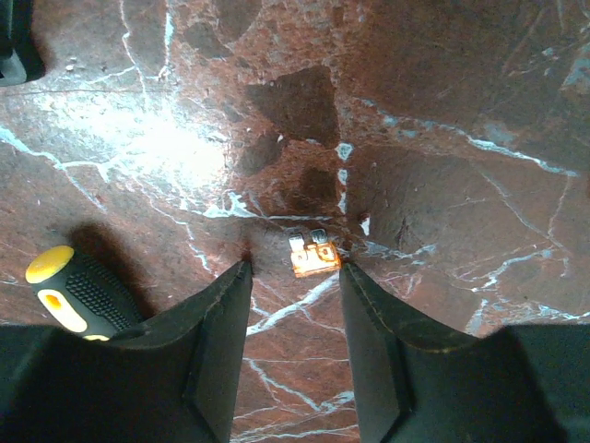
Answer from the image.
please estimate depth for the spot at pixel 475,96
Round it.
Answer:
In camera coordinates, the spot at pixel 475,96 has a depth of 11 cm.
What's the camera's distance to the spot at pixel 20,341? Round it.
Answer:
In this image, the depth of the spot at pixel 20,341 is roughly 3 cm.
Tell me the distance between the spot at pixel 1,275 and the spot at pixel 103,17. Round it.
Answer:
The spot at pixel 1,275 and the spot at pixel 103,17 sit about 13 cm from each other.
